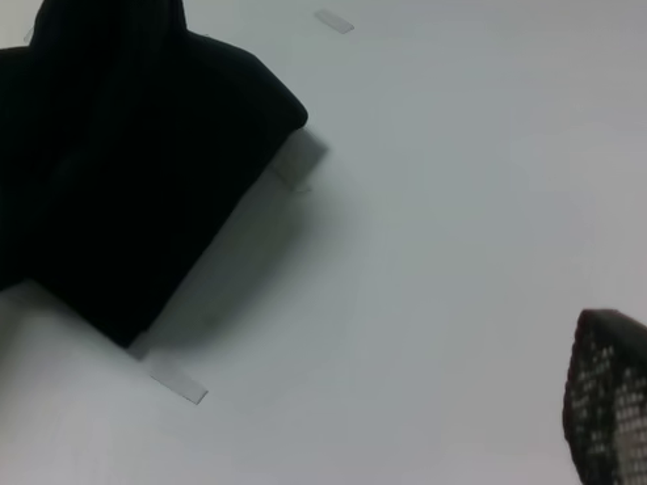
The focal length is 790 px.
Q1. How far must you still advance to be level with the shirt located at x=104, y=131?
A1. 33.3 centimeters

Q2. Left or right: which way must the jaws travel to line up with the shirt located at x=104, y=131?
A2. left

